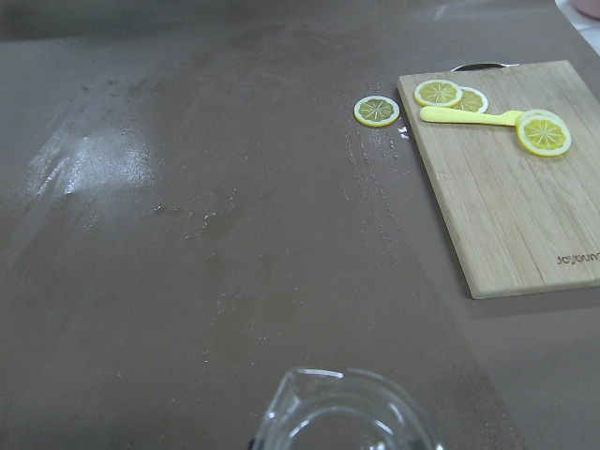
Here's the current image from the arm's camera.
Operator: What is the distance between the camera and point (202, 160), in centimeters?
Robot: Depth: 53.5 centimeters.
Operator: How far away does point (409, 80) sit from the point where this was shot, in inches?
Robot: 23.0 inches.
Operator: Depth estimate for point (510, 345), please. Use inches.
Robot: Roughly 15.3 inches.
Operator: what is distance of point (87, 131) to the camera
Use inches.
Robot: Estimated at 22.6 inches.
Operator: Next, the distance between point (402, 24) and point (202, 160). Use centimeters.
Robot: Looks like 40.5 centimeters.
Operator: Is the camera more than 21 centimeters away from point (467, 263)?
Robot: Yes
